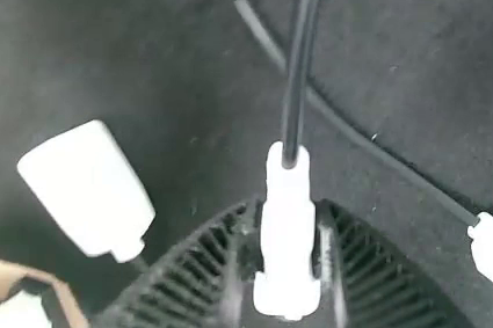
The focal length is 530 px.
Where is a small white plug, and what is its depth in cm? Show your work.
Position in the image: (287, 288)
Endpoints: (261, 229), (315, 234)
Apparent size = √((315 − 261)² + (234 − 229)²) = 54 px
Physical size ≈ 1.3 cm
Depth = focal length × physical size / apparent size = 530 × 1.3 / 54 = 12.8 cm
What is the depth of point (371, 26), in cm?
19.2
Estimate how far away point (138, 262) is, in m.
0.241
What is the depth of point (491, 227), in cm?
21.7
